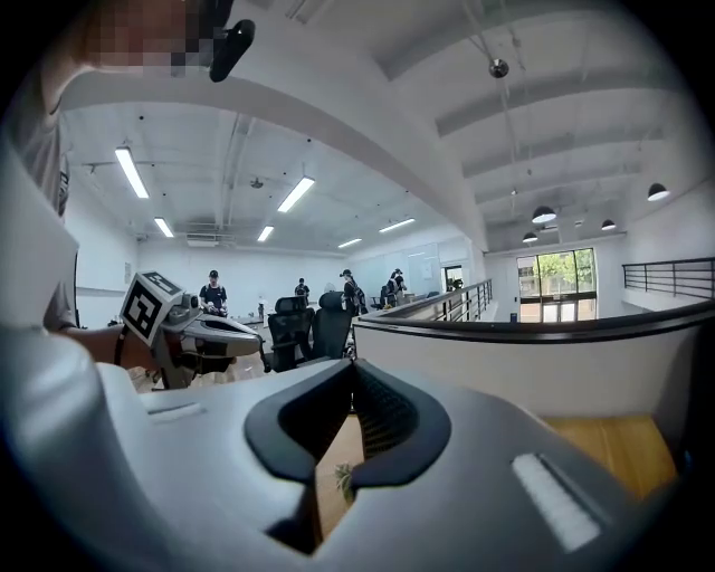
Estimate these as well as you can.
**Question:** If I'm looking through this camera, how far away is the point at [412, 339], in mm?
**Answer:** The point at [412, 339] sits 635 millimetres from the camera.

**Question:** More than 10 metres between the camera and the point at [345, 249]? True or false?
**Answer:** false

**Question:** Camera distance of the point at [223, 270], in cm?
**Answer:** The point at [223, 270] appears at a camera distance of 496.2 centimetres.

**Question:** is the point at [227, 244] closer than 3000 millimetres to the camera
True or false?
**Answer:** false

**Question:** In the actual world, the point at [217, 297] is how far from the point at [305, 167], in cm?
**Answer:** The 3D distance between the point at [217, 297] and the point at [305, 167] comes to 326.6 centimetres.

